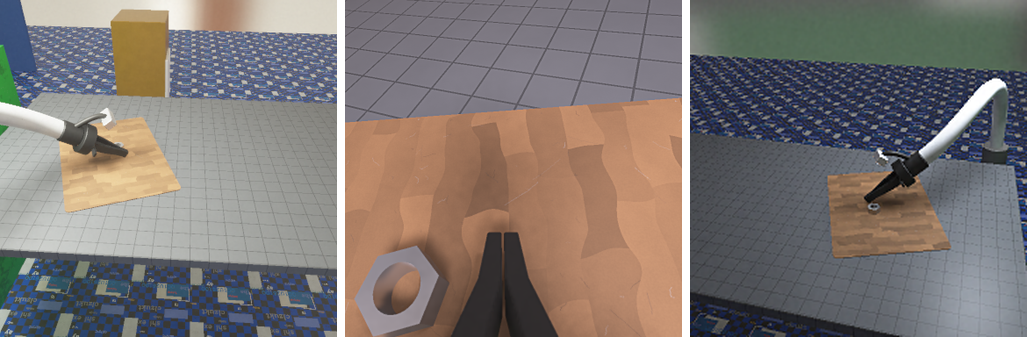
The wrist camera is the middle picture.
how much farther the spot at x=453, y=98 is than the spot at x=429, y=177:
4.7 centimetres.
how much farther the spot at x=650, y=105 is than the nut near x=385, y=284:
6.7 centimetres.
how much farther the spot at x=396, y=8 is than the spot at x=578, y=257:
19.4 centimetres.
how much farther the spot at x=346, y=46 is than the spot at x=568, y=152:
11.1 centimetres.
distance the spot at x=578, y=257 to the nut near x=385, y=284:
9.3 centimetres.
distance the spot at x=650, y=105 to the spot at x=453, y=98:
14.9 centimetres.
